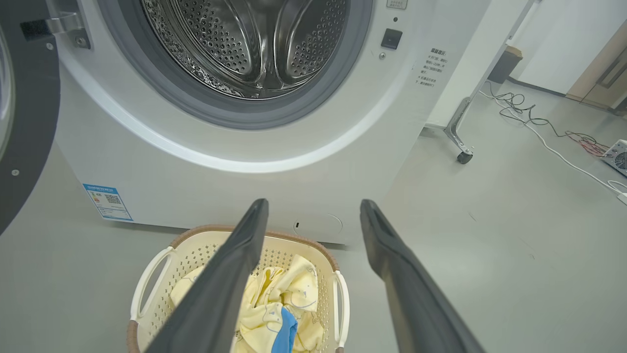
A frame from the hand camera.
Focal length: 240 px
From where this photo was taken, how far away is the point at (272, 32)?
Answer:
23.1 inches
From where this photo was taken, how far away is the point at (70, 216)?
Answer:
20.8 inches
From where this photo was taken, how far away is the point at (568, 340)?
Answer:
20.9 inches
From where this photo was taken, how far away is the point at (542, 39)?
Answer:
101.2 inches
